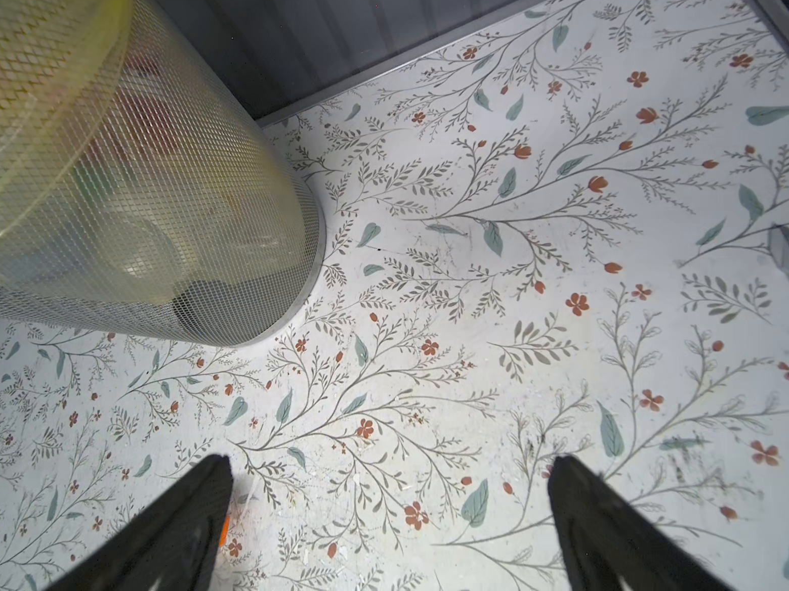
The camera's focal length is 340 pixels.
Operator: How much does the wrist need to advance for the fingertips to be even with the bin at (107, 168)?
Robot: 0.122 m
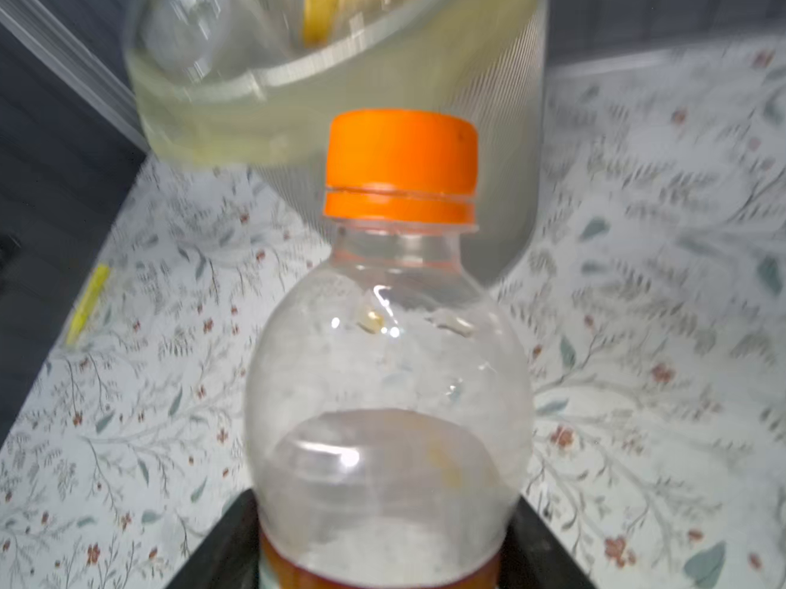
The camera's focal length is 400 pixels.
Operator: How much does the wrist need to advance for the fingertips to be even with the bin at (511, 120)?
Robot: 0.205 m
